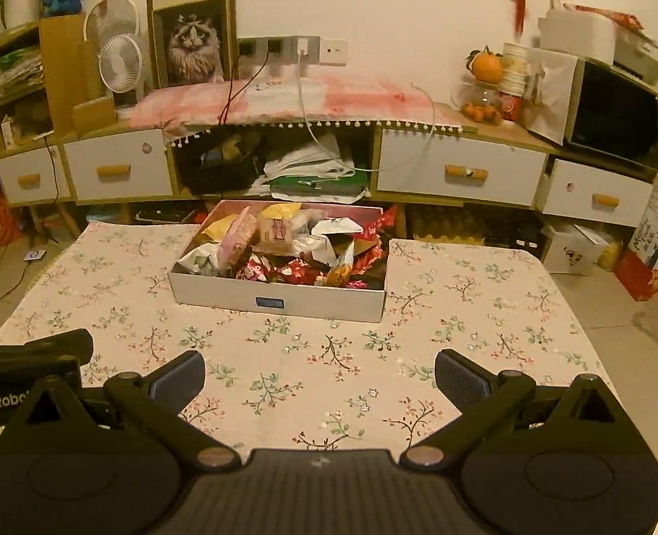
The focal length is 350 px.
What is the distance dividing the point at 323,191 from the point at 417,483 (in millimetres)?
832

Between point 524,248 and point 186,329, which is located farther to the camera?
point 524,248

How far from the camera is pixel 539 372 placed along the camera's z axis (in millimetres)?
332

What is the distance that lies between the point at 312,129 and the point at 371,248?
0.586m

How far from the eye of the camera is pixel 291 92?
2.679 feet

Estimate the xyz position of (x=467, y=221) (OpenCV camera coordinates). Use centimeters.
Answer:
(46.8, -15.5, 113.1)

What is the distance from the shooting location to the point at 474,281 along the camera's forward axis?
460mm

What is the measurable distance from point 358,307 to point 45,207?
122.1cm

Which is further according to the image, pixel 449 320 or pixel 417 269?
pixel 417 269

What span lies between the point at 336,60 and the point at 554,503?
44.64 inches

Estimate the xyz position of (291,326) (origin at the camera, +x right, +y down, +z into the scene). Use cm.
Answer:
(-4.1, 6.4, 38.6)

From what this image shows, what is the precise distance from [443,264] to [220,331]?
12.36 inches

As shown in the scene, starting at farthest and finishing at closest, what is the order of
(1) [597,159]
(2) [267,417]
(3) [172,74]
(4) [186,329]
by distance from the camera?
(3) [172,74]
(1) [597,159]
(4) [186,329]
(2) [267,417]

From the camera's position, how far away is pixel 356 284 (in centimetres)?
38.9

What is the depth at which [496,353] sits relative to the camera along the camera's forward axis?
35.6cm

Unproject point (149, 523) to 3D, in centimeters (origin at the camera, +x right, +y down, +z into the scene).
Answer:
(-2.5, 3.6, 3.6)

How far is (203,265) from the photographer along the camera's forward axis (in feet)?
1.311

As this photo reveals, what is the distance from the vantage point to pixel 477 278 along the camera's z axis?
465mm

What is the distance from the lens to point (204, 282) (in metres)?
0.384

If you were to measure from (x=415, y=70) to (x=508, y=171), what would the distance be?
0.426 meters

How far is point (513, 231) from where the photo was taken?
988mm

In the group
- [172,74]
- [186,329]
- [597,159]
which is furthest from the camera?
[172,74]

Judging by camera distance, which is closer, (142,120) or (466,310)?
(466,310)
